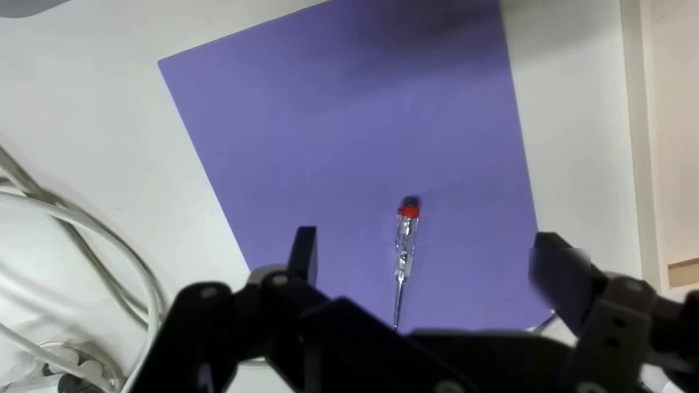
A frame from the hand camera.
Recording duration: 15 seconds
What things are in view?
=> Screwdriver, purple sheet, white cables, black gripper
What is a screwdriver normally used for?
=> It is normally used for turning screws to tighten or loosen them.
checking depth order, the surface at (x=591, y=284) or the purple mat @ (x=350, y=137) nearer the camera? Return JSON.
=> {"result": "surface at (x=591, y=284)"}
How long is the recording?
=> 15 seconds
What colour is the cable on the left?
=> The cable on the left is white.
